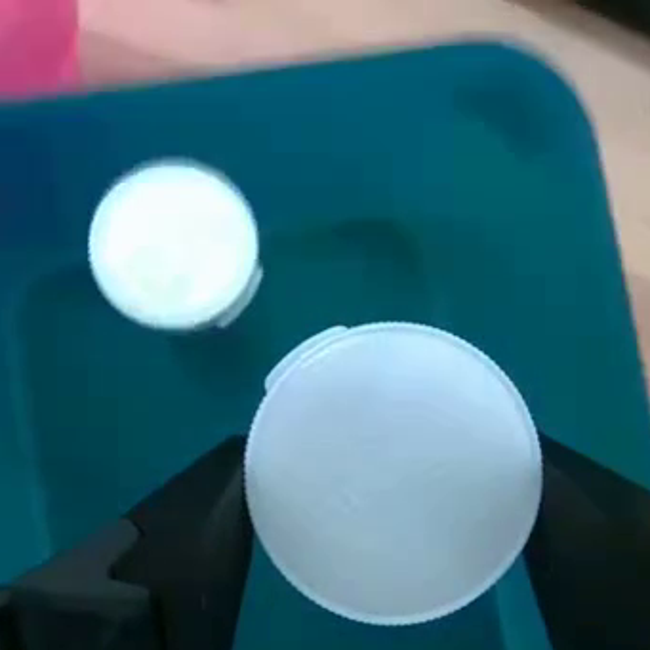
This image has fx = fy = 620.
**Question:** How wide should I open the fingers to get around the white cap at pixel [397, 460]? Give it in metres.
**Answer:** Looks like 0.043 metres.

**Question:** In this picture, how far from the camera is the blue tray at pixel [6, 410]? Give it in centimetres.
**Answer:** Somewhere near 14.5 centimetres.

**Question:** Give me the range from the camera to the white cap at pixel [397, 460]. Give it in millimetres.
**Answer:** 94 millimetres or so.

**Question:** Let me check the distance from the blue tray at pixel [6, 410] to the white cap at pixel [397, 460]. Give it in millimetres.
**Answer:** Estimated: 99 millimetres.

